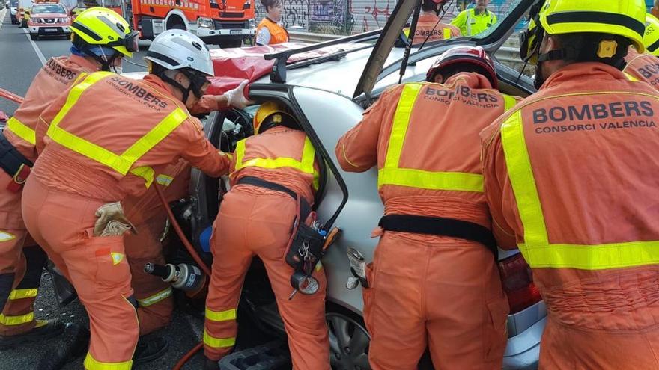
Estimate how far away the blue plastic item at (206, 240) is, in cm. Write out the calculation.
Endpoints: (209, 225), (206, 252)
Actual size ≈ 16.2 cm
Size in pixels = √((209 - 206)² + (252 - 225)²) = 27 px
Focal length ≈ 510 px
Depth = focal length · actual size / size in pixels = 510 · 16.2 / 27 = 306.0 cm
